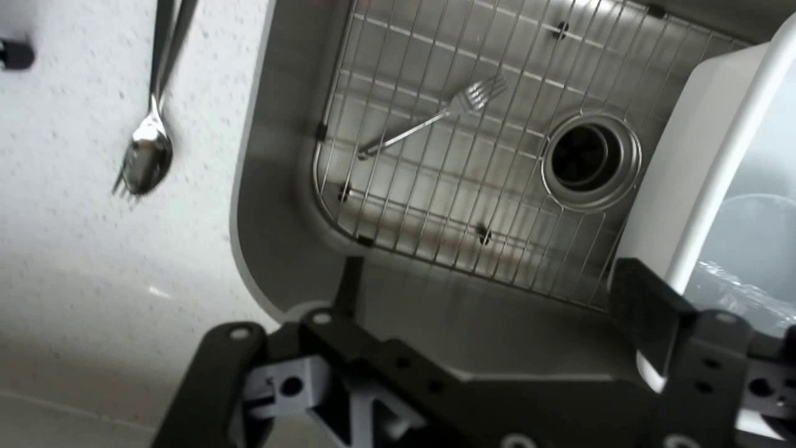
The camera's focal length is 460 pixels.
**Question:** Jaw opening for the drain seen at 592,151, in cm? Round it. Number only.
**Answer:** 12

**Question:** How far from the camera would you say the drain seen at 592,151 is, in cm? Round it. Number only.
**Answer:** 58

